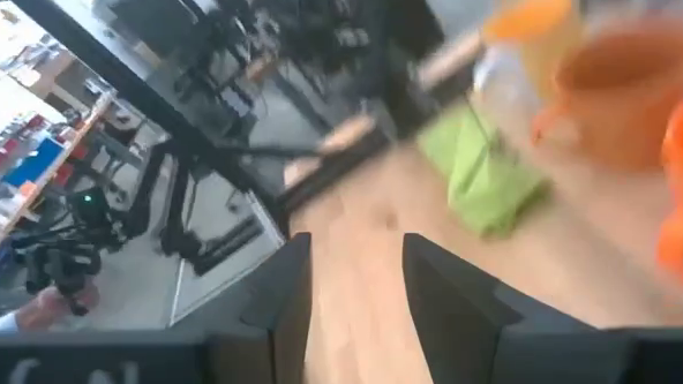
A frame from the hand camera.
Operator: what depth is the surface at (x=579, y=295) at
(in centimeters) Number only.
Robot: 44.3
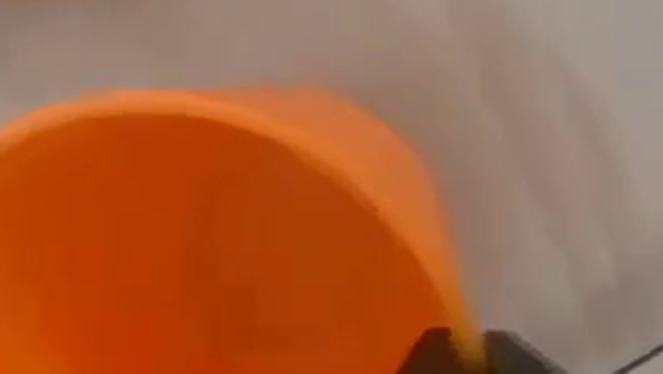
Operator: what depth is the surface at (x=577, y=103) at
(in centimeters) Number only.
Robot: 33.5
